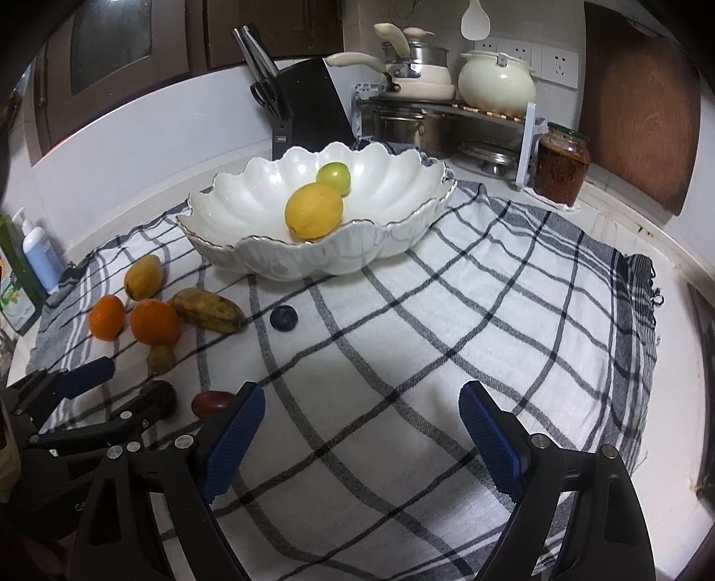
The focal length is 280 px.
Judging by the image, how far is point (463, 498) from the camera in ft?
0.377

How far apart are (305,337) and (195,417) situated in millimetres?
98

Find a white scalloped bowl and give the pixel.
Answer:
(402, 219)

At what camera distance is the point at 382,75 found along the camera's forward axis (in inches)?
17.28

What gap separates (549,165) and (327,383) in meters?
0.485

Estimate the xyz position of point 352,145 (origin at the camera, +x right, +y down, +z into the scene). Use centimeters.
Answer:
(-1.8, -31.6, 47.4)

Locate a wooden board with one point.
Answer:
(639, 112)

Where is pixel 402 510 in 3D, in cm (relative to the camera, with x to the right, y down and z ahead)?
(2.1, 10.5, 11.3)

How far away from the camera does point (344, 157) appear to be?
0.356 metres

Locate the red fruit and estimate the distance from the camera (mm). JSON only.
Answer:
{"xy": [212, 402], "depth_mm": 141}

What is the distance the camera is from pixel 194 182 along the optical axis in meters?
0.432

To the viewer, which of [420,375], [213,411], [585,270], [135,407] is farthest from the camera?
[585,270]

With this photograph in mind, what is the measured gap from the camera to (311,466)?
5.15 inches

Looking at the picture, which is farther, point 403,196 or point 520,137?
point 520,137

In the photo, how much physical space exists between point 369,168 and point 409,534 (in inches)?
15.45

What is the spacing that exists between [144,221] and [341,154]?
400mm

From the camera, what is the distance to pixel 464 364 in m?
0.174

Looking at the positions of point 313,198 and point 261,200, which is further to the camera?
point 261,200

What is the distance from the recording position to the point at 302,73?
349 millimetres

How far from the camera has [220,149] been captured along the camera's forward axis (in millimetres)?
441
